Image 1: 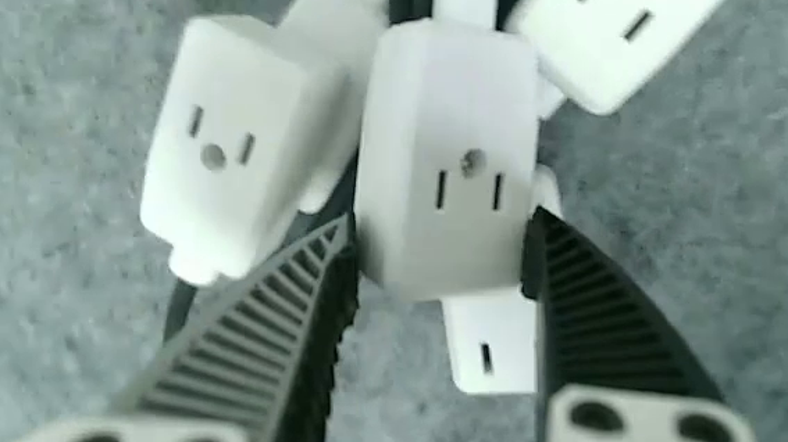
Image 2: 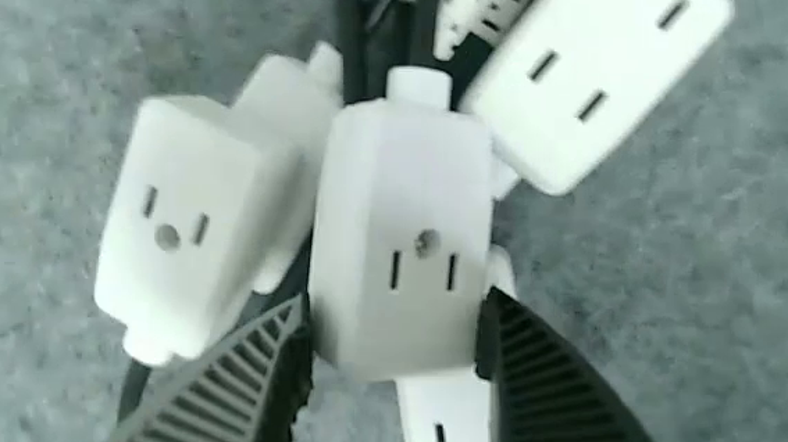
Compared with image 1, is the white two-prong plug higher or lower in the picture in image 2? Lower
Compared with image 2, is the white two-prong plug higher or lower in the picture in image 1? Higher
